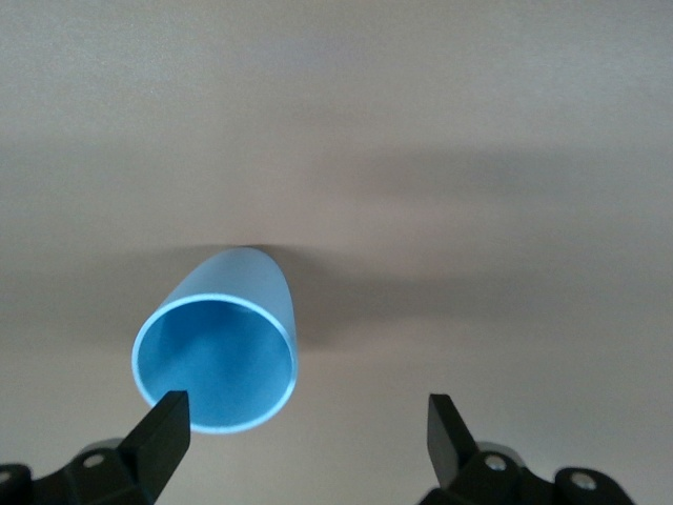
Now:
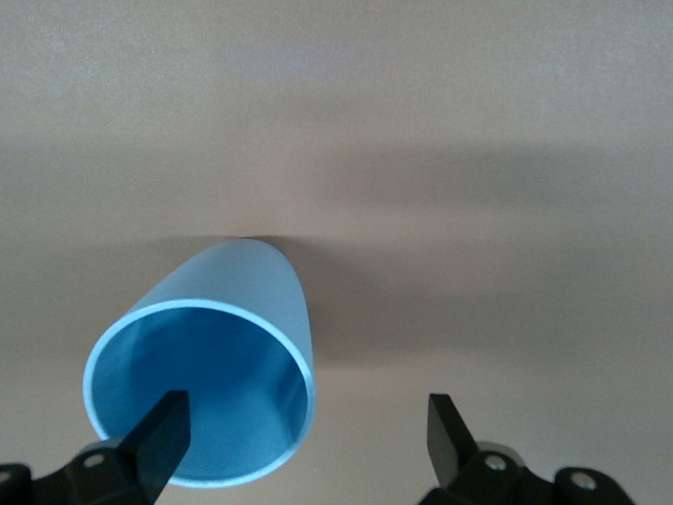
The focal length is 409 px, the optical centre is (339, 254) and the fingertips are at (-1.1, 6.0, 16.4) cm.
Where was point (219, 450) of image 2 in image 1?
[225, 407]
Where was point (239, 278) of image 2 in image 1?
[240, 277]
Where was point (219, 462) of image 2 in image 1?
[225, 414]
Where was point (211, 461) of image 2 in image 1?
[219, 414]
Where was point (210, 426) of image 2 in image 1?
[219, 393]
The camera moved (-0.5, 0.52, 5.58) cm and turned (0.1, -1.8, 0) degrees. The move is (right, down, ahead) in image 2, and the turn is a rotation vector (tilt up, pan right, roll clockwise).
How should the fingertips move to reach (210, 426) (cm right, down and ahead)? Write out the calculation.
Same point in image 1: (219, 393)
Lens distortion: small
With the camera's turn undone = (219, 393) rotated by (-0.1, 1.8, 0) degrees = (233, 393)
Parallax in y = 393 - 426 = -33 px
Pixels from centre = 393 - 254 = 139 px
Depth = (focal length × move down - pixels from centre × move ahead) / parallax = (409 × 0.52 - 139 × 5.58) / (-33) = (212.68 - 775.62) / (-33) = -562.94 / (-33) = 17.1 cm
Right of the camera = (x - centre x) × depth / focal length = (210 - 339) × 17.1 / 409 = -5.4 cm
Down from the camera = (y - centre y) × depth / focal length = (426 - 254) × 17.1 / 409 = 7.2 cm
From the fingertips = (right, down, depth) - fingertips = (-5.4, 7.2, 17.1) - (-1.1, 6.0, 16.4) = (-4.3, 1.2, 0.7) cm
Between the fingers? maybe
